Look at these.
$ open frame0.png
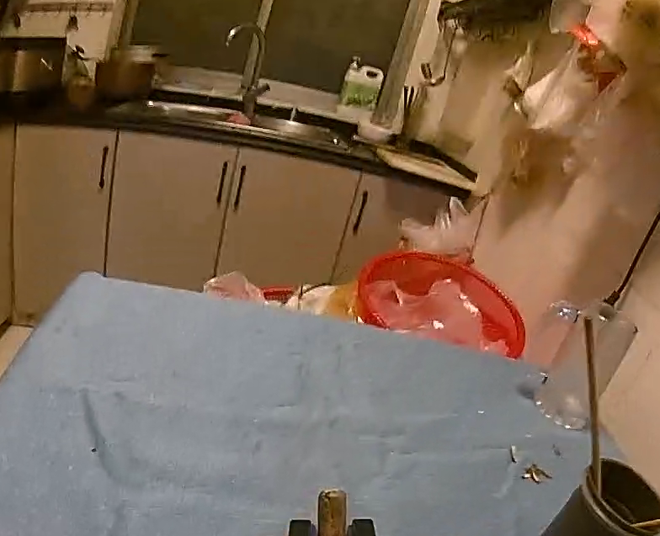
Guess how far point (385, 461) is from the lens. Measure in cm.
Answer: 42.7
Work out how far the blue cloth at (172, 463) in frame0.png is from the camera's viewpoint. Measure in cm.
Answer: 35.9
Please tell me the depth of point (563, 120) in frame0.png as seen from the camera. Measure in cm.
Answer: 96.8
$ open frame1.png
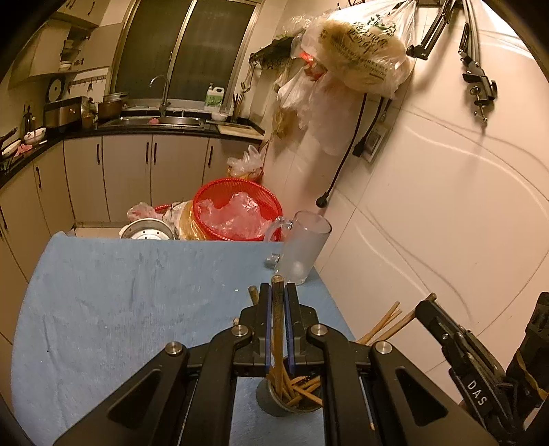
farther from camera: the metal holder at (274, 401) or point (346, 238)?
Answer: point (346, 238)
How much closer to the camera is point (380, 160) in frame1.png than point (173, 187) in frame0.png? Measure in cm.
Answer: 105.0
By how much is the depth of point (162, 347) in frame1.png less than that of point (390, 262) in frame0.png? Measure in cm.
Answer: 76.7
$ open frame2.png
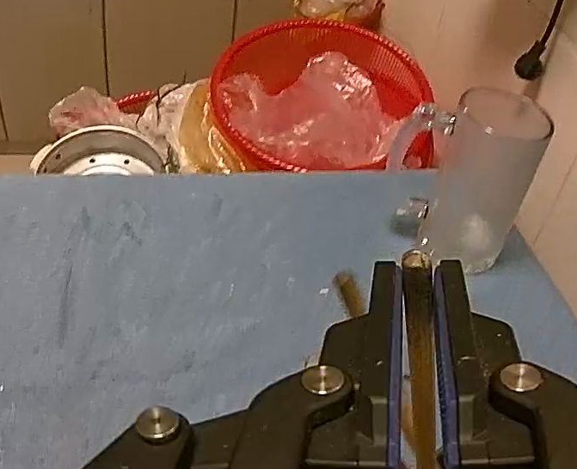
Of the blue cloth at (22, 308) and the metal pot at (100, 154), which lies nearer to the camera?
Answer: blue cloth
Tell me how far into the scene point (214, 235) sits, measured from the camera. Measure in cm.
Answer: 45.7
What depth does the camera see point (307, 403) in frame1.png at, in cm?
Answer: 20.3
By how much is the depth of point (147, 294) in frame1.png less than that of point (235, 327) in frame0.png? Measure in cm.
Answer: 24.4
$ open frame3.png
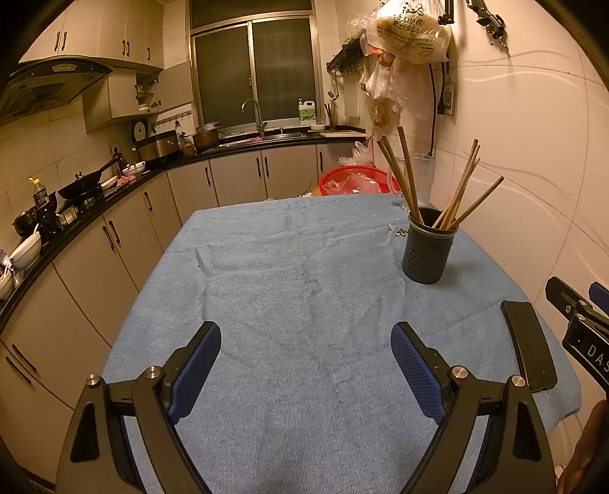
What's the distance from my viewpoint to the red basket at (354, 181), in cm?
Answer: 77.7
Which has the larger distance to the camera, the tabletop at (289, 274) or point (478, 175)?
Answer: point (478, 175)
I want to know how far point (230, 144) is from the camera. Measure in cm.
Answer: 160.9
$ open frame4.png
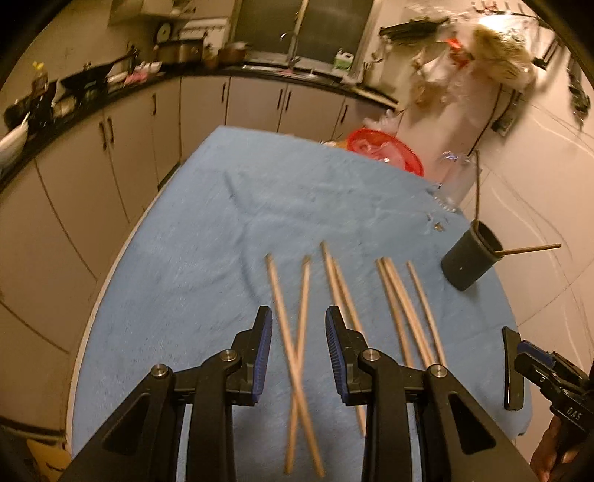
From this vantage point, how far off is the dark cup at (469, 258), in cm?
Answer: 27.9
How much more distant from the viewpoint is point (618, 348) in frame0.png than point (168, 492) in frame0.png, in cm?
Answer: 20.8
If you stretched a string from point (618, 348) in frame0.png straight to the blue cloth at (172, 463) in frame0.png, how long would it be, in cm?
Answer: 50.0
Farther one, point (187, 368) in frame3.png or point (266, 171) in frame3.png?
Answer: point (266, 171) in frame3.png
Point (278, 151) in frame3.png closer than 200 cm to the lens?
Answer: Yep
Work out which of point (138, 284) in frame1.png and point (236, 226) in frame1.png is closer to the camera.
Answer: point (138, 284) in frame1.png
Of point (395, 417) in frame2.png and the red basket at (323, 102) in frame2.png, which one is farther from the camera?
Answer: red basket at (323, 102) in frame2.png
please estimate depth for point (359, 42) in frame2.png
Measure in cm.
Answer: 83.5
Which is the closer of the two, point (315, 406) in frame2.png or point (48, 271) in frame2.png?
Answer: point (315, 406) in frame2.png
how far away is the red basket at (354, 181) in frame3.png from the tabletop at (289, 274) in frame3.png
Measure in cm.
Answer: 53.9
